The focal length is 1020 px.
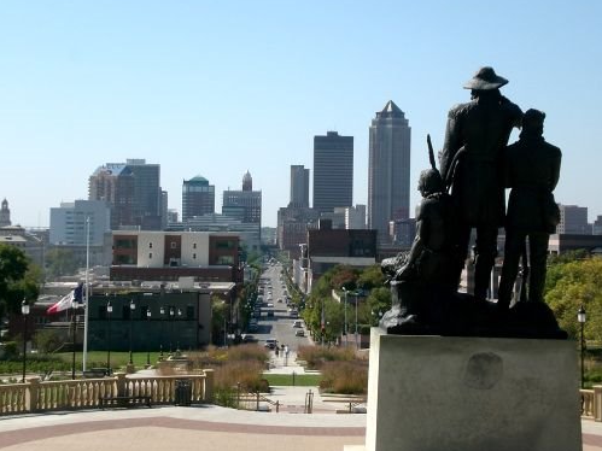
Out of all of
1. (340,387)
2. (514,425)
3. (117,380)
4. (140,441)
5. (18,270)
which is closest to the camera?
(514,425)

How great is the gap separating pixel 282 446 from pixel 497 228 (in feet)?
38.9

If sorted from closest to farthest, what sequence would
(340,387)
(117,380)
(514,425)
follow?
(514,425) < (117,380) < (340,387)

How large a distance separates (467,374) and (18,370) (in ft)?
142

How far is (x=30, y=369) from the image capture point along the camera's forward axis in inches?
2154

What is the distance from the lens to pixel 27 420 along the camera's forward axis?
95.6 feet

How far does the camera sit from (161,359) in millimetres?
63352

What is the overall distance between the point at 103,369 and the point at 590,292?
1400 inches

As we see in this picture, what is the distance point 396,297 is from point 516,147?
9.08ft

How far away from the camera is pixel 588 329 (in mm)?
63644

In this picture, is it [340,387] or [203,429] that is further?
[340,387]

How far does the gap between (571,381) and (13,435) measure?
16881mm

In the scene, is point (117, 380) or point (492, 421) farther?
point (117, 380)

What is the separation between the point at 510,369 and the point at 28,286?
231 feet

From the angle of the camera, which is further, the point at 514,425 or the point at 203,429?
the point at 203,429

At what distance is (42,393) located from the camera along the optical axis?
3178 cm

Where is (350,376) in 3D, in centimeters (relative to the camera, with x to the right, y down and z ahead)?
(212, 648, 4384)

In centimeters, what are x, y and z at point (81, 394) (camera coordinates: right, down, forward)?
(-672, 519, 3158)

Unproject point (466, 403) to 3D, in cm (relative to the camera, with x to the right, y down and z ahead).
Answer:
(225, 242, 1393)

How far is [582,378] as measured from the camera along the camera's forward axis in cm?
4240

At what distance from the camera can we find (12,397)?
30.4m

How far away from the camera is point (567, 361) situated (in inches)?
551

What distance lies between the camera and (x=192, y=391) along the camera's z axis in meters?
32.7
